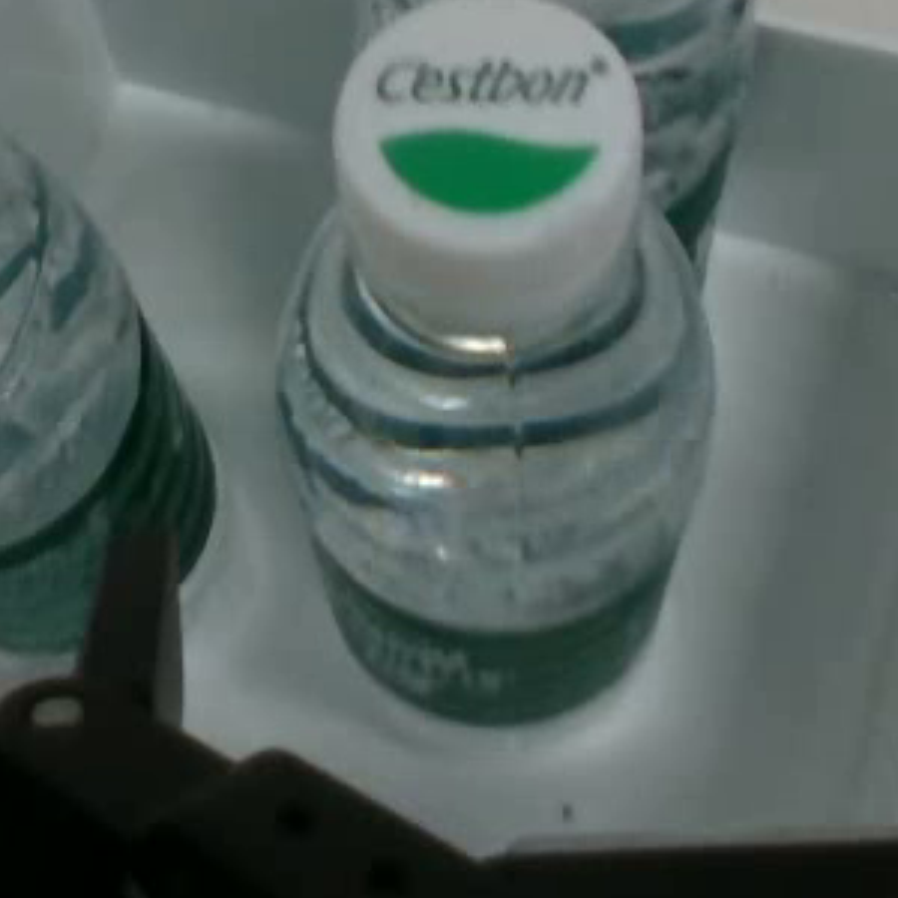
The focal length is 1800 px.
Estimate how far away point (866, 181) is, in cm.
34.1
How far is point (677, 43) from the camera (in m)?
0.25
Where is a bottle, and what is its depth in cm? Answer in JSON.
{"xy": [498, 357], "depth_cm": 20.6}
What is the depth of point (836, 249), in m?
0.36
